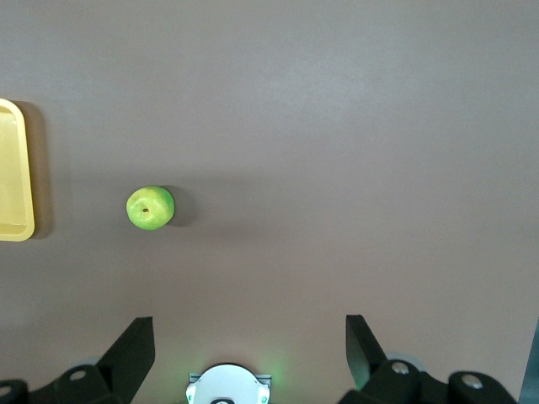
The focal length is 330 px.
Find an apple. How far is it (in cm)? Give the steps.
Location: (150, 205)
Edge pixels: (126, 207), (173, 207)
Apparent span = 173 − 126 = 47 px
Real span ≈ 8.0 cm
Distance from the camera = focal length × real span ÷ apparent span = 330 × 8.0 ÷ 47 = 56.2 cm
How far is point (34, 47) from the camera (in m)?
0.570
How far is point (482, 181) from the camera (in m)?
0.635
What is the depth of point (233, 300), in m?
0.691
